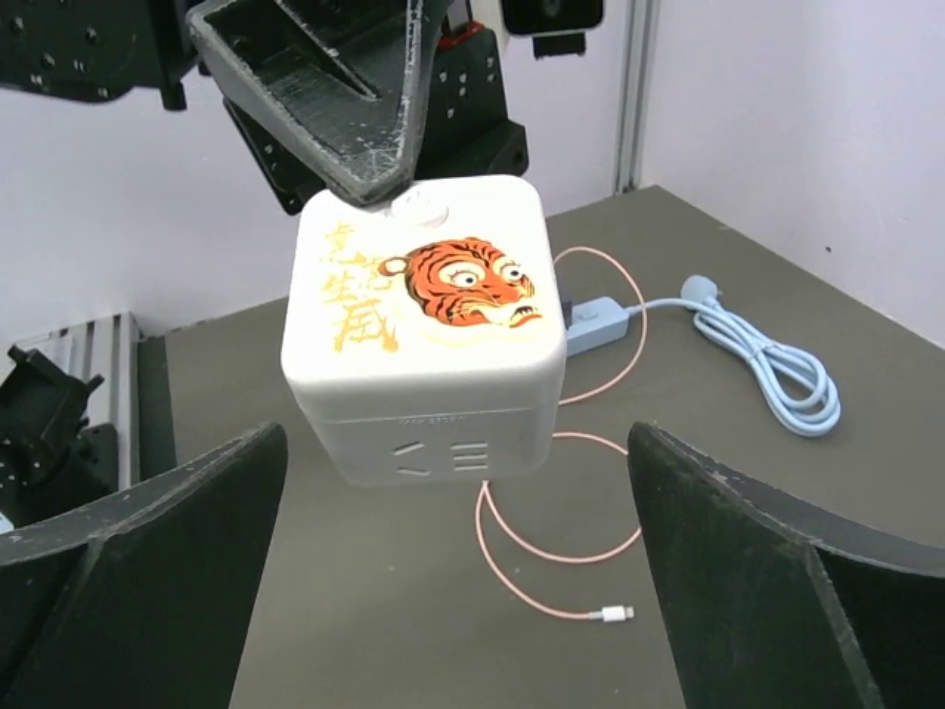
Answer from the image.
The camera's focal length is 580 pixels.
**Which side of the fingers is the cube on, and how far over?**
Left by 5mm

